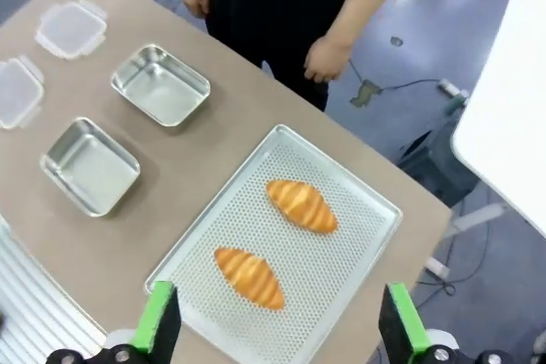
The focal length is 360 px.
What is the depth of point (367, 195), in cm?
69.9
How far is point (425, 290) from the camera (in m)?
1.568
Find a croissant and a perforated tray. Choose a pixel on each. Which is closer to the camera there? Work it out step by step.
Croissant: at (247, 272), depth ≈ 57.5 cm
Perforated tray: at (321, 271), depth ≈ 63.9 cm
Compare the depths: 57.5 < 63.9
Answer: croissant
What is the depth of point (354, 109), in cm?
182.1
